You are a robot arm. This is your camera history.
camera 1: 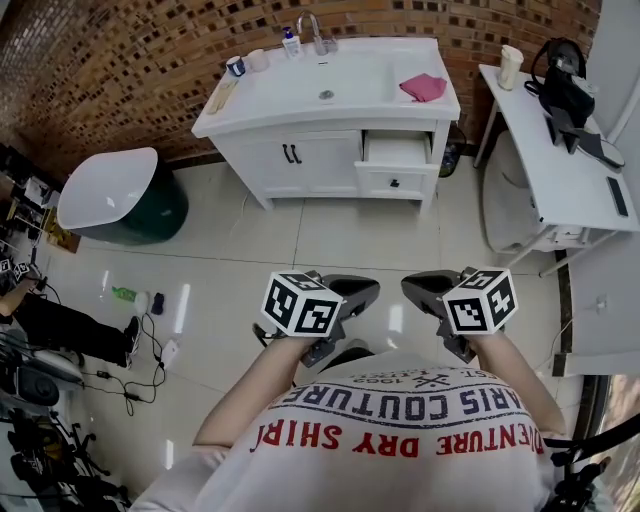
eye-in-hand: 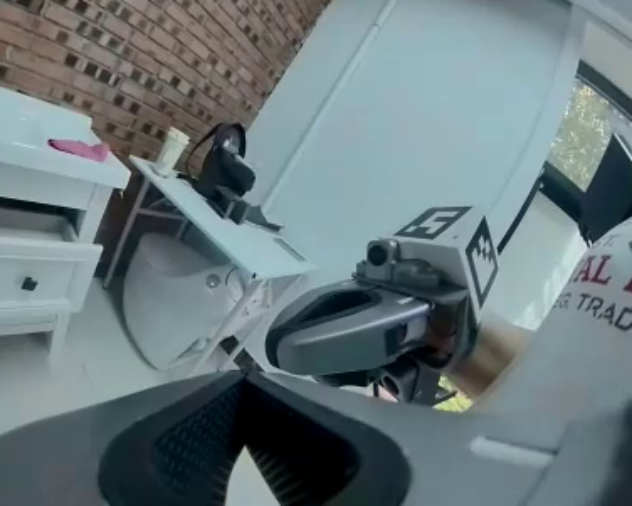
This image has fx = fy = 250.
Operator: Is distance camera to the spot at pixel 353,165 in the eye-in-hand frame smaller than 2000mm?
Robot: Yes
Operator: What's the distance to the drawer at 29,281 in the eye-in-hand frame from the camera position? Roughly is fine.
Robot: 315mm.
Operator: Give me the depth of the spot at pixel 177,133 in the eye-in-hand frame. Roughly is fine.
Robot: Roughly 831mm.
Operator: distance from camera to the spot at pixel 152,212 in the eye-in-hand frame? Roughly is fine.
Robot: Approximately 1108mm.
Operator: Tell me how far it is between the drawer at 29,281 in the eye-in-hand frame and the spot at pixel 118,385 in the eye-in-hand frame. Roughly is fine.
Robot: Looks like 668mm.
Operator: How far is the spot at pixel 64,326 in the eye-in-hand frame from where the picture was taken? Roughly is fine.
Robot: I'd say 596mm.
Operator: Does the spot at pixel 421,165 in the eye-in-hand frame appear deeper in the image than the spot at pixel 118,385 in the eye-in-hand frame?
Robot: Yes
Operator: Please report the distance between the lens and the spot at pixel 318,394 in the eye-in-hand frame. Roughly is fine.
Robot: 88mm, roughly.
